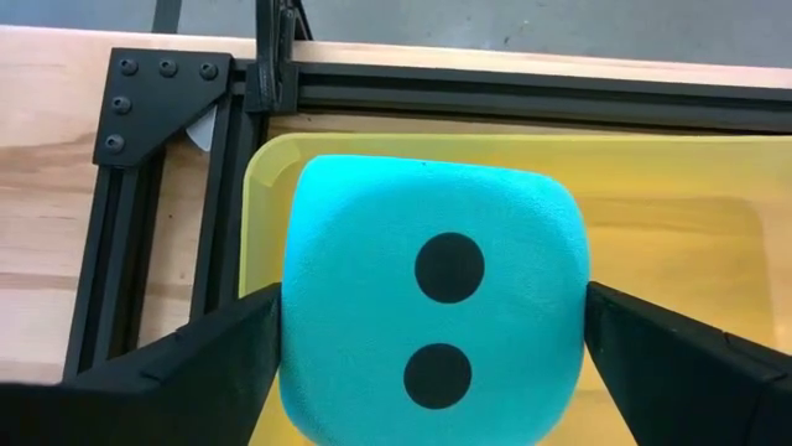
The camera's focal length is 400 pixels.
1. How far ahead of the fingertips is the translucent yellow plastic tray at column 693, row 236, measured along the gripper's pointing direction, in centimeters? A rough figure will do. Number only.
10
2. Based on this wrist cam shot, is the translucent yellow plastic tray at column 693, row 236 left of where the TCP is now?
Nope
